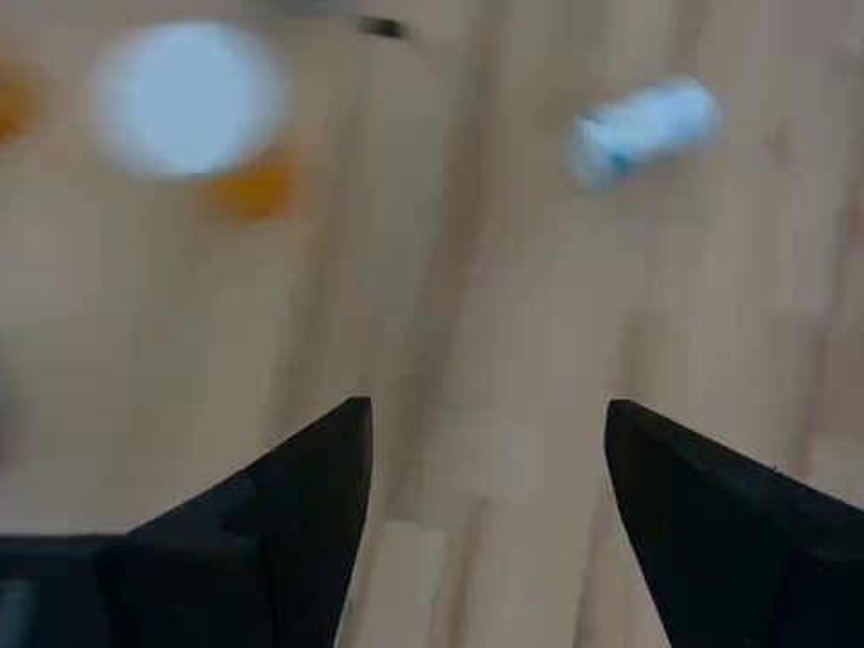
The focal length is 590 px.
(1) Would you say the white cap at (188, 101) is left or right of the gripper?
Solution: Left
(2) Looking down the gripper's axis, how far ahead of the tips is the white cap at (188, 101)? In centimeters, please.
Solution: 7.8 cm
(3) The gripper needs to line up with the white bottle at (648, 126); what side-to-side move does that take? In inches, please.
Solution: 4.3 in right
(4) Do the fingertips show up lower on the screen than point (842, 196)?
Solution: Yes
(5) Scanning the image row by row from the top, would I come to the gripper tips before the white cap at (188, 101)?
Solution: No
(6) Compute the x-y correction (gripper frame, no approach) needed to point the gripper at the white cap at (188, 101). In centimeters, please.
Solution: 8.3 cm left, then 6.0 cm up
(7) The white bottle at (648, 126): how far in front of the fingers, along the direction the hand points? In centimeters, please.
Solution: 26.7 cm
